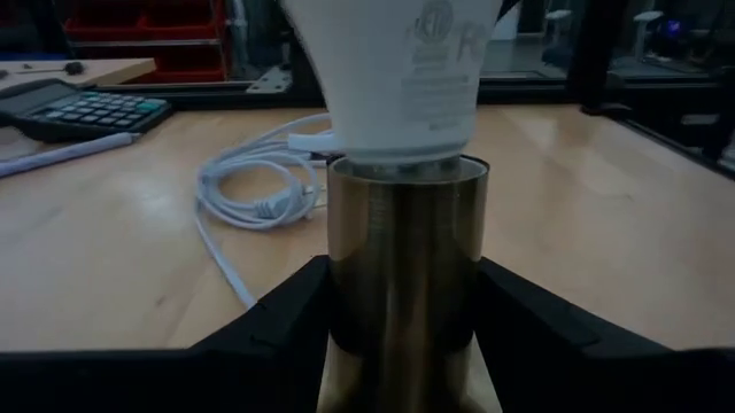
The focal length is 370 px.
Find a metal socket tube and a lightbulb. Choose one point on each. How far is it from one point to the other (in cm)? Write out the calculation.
Metal socket tube: pixel (407, 211), depth: about 7.6 cm
Lightbulb: pixel (396, 49), depth: about 6.6 cm
Difference across the image: about 2.9 cm
Depth difference = 7.6 - 6.6 = 1.0 cm
Total distance = sqrt(difference across the image^2 + depth difference^2) = sqrt(2.9^2 + 1.0^2) = 3.1 cm
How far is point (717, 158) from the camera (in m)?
0.51
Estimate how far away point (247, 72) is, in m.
3.12
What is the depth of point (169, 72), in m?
2.89
